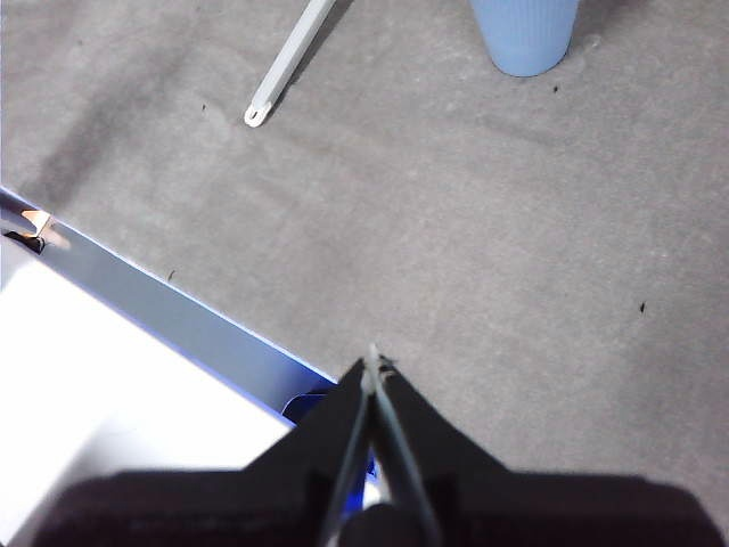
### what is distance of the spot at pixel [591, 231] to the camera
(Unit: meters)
0.335 meters

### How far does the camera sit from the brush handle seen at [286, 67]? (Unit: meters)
0.442 meters

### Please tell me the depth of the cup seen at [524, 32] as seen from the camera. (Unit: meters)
0.321 meters

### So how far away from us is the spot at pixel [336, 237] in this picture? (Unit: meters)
0.392 meters

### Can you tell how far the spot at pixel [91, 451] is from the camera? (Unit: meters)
0.406 meters

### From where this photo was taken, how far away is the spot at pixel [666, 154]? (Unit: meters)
0.334 meters

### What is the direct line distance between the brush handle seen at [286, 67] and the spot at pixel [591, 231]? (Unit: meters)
0.284 meters

